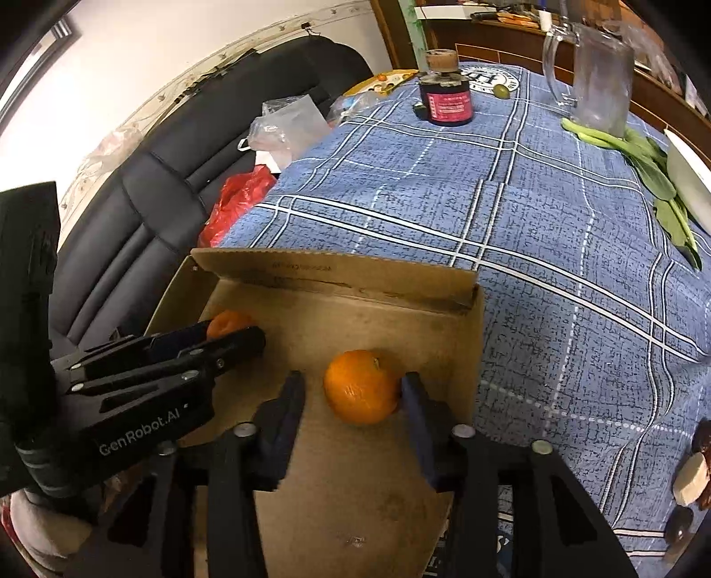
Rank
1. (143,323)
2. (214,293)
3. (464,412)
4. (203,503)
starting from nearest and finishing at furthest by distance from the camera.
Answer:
(464,412) → (203,503) → (214,293) → (143,323)

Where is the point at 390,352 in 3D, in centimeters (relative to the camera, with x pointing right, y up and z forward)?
(2.2, -2.5, 14.8)

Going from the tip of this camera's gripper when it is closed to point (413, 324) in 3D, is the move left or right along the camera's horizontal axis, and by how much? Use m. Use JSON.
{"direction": "right", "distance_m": 0.034}

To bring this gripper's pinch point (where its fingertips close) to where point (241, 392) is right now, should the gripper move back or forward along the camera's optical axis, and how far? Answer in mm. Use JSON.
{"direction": "forward", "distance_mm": 29}

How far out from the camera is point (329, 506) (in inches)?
4.53

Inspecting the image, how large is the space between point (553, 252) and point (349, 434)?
171 mm

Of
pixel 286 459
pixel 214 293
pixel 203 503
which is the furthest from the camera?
pixel 214 293

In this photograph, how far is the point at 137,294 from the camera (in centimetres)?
75.2

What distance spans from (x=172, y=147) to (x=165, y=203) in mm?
199

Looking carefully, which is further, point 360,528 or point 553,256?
point 553,256

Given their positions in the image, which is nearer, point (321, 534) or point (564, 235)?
point (321, 534)

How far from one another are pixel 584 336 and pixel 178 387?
19.9cm

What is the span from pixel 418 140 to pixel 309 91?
86.1cm

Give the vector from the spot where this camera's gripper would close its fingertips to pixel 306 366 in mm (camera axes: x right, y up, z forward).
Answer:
(-27, 2, 27)

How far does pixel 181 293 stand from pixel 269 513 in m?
0.168

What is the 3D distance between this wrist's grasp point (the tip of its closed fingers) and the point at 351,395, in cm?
1.5

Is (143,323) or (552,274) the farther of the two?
(143,323)

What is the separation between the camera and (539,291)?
0.137 metres

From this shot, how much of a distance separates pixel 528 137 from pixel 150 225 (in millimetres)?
1003

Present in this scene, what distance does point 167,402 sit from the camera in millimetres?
70

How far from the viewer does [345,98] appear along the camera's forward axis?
0.730 meters

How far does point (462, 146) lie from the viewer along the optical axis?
0.705 feet

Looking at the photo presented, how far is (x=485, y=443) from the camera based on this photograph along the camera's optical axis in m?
0.067

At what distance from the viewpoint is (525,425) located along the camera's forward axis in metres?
0.109

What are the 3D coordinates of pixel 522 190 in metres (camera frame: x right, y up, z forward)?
(0.121, 0.082, 0.152)

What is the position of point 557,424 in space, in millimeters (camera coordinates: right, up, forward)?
(106, -60, 101)

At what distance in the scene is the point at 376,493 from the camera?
114 millimetres
